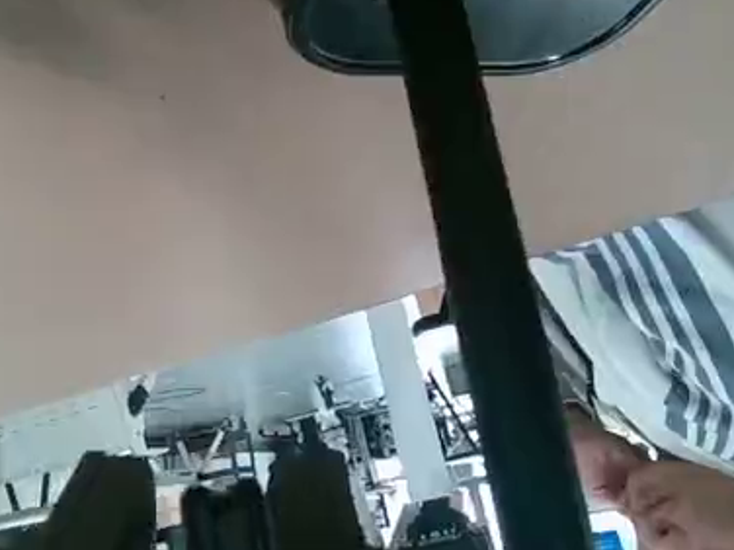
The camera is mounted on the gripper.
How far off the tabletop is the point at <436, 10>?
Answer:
It's 1.6 in up.
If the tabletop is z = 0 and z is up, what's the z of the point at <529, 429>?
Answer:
It's 5.7 in up.
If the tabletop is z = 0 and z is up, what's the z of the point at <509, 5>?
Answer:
Its height is 0.8 in.
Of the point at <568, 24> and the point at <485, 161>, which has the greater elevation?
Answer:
The point at <485, 161> is higher.
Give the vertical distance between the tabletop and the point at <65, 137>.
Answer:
Its height is 0.0 in.
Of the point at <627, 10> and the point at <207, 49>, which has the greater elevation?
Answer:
It's the point at <627, 10>.
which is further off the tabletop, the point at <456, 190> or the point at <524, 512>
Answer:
The point at <524, 512> is higher.
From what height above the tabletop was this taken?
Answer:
The camera is at 6.0 in.
